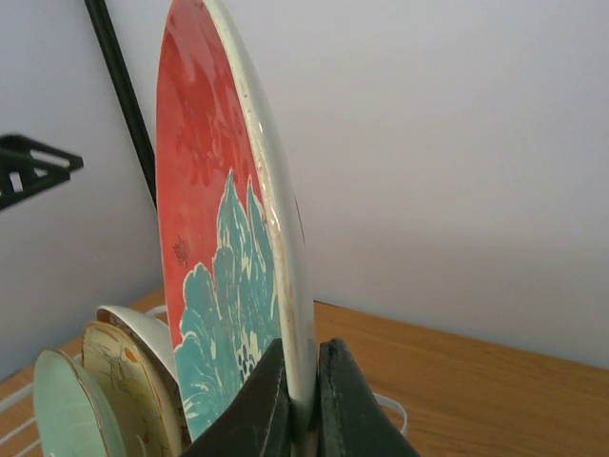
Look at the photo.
Prompt: Where along the depth axis is the surface at [131, 80], counting from the camera?
1. 375.3 cm
2. 80.9 cm
3. 225.0 cm
4. 134.9 cm
Response: 2.

Prompt: From the camera, how far is the surface at [307, 72]?
1. 294.7 cm
2. 167.4 cm
3. 95.1 cm
4. 54.0 cm
Response: 4.

Prompt: Range to the surface at [512, 413]?
1. 42.2 cm
2. 26.9 cm
Response: 1.

Prompt: Looking at this photo, what's the depth of the surface at [503, 41]?
1. 19.3 cm
2. 78.3 cm
3. 38.8 cm
Response: 3.

